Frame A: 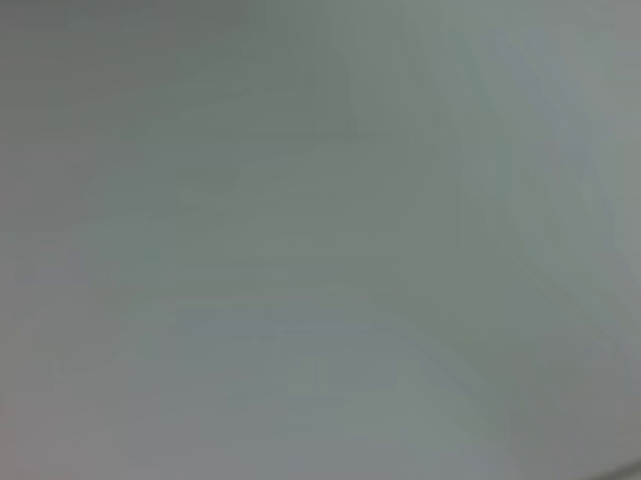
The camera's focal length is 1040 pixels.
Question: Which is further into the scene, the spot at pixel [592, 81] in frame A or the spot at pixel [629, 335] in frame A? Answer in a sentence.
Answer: The farther one is the spot at pixel [592, 81] in frame A.

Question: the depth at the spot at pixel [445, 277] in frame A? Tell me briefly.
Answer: Roughly 447 mm.

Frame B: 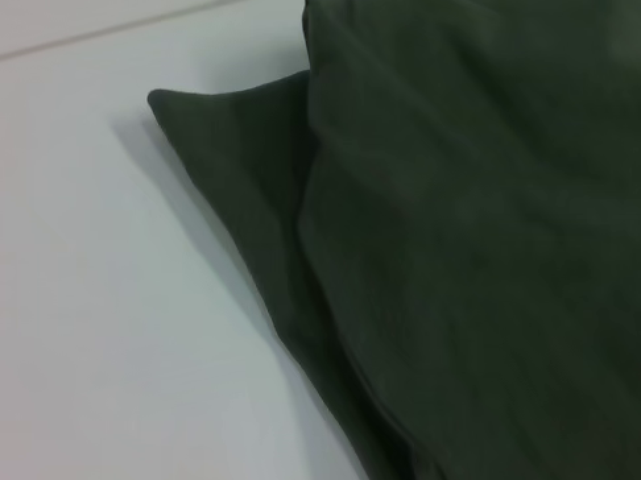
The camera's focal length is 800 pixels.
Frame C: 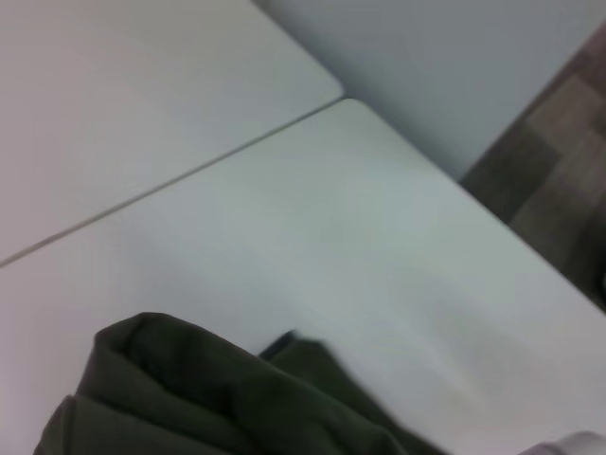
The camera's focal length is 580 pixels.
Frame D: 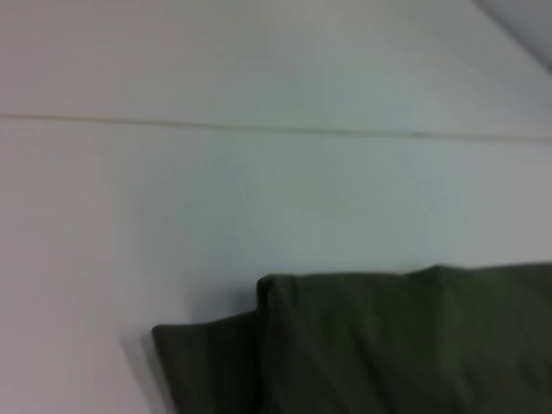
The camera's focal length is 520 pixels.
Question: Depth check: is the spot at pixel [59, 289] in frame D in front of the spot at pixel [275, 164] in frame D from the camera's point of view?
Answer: Yes.

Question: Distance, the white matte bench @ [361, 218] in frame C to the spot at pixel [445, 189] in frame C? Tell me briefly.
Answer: Roughly 157 mm.

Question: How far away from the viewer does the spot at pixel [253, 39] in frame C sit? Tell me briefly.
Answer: Estimated at 774 mm.

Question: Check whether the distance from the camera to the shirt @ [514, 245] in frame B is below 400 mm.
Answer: Yes.

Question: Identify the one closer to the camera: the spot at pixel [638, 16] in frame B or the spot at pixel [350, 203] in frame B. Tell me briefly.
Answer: Should be the spot at pixel [350, 203] in frame B.

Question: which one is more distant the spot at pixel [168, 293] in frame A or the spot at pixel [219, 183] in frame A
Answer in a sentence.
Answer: The spot at pixel [219, 183] in frame A is deeper.

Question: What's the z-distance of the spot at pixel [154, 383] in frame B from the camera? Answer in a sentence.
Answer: I'd estimate 225 mm.

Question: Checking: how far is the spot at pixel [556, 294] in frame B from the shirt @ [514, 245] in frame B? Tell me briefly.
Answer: Roughly 18 mm.

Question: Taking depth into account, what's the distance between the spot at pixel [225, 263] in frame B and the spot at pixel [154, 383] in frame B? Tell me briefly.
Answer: Best guess: 45 mm.

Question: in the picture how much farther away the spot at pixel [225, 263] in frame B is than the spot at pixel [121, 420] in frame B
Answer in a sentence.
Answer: I'd say 33 mm.

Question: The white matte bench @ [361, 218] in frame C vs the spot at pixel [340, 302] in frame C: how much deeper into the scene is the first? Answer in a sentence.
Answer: The gap is 87 mm.

